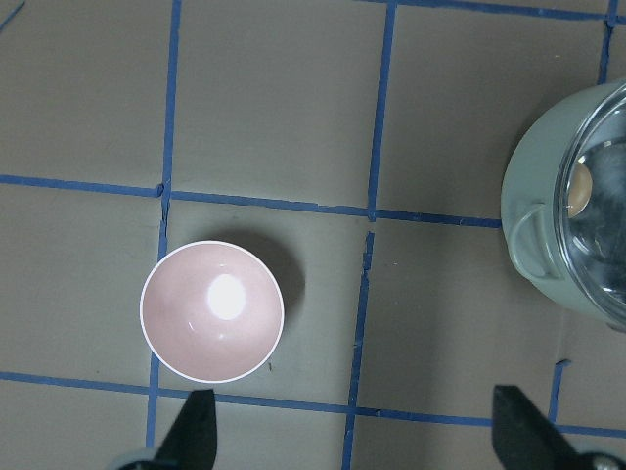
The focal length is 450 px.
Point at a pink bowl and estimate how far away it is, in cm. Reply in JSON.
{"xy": [211, 308], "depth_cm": 52.9}
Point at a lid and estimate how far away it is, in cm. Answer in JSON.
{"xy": [590, 201], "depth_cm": 47.6}
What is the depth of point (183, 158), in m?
0.52
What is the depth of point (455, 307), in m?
0.53
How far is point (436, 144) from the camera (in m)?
0.52
